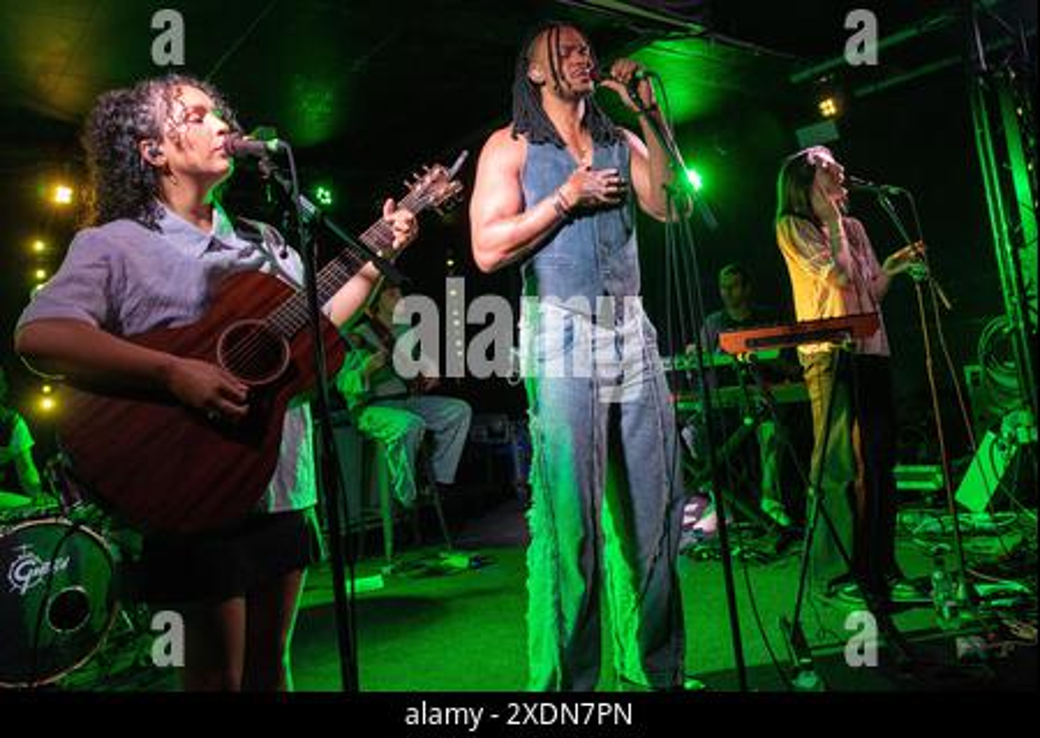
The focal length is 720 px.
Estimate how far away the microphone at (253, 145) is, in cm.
197.8
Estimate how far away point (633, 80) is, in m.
2.265
